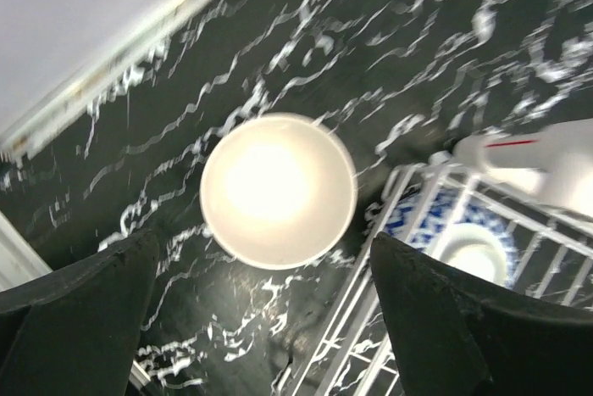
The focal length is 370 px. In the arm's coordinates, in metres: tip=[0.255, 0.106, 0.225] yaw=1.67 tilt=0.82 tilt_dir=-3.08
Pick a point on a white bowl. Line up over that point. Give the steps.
White bowl: pixel (279, 184)
Going straight down, the gripper lands at: (257, 204)
Gap right in the picture ≈ 0.020 m
Gap up in the picture ≈ 0.018 m
Picture right, in the arm's axes = (cos(yaw), sin(yaw)) = (cos(1.67), sin(1.67)) = (-0.099, 0.995)
Picture up, in the arm's axes = (-sin(yaw), cos(yaw)) = (-0.995, -0.099)
Move = gap right × picture right + gap up × picture up = 0.020 × (-0.099, 0.995) + 0.018 × (-0.995, -0.099) = (-0.020, 0.018) m
New position = tip + move = (0.255, 0.106) + (-0.020, 0.018) = (0.235, 0.124) m
Distance to move = √((-0.020)² + 0.018²) = 0.027 m
Lined up already (within 0.02 m)? 0.027 ≥ 0.02, so no
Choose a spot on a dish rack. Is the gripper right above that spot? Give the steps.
Dish rack: pixel (575, 268)
Going straight down, the gripper lands at: (257, 204)
Gap right in the picture ≈ 0.324 m
Gap up in the picture ≈ -0.066 m
Picture right, in the arm's axes = (cos(yaw), sin(yaw)) = (cos(1.67), sin(1.67)) = (-0.099, 0.995)
Picture up, in the arm's axes = (-sin(yaw), cos(yaw)) = (-0.995, -0.099)
Move = gap right × picture right + gap up × picture up = 0.324 × (-0.099, 0.995) + (-0.066) × (-0.995, -0.099) = (0.034, 0.329) m
New position = tip + move = (0.255, 0.106) + (0.034, 0.329) = (0.289, 0.435) m
Distance to move = √(0.034² + 0.329²) = 0.331 m
Lined up (within 0.02 m)? 0.331 ≥ 0.02, so no
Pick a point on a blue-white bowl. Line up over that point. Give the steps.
Blue-white bowl: pixel (478, 215)
Going straight down, the gripper lands at: (257, 204)
Gap right in the picture ≈ 0.167 m
Gap up in the picture ≈ -0.004 m
Picture right, in the arm's axes = (cos(yaw), sin(yaw)) = (cos(1.67), sin(1.67)) = (-0.099, 0.995)
Picture up, in the arm's axes = (-sin(yaw), cos(yaw)) = (-0.995, -0.099)
Move = gap right × picture right + gap up × picture up = 0.167 × (-0.099, 0.995) + (-0.004) × (-0.995, -0.099) = (-0.013, 0.167) m
New position = tip + move = (0.255, 0.106) + (-0.013, 0.167) = (0.242, 0.273) m
Distance to move = √((-0.013)² + 0.167²) = 0.168 m
Lined up already (within 0.02 m)? 0.168 ≥ 0.02, so no
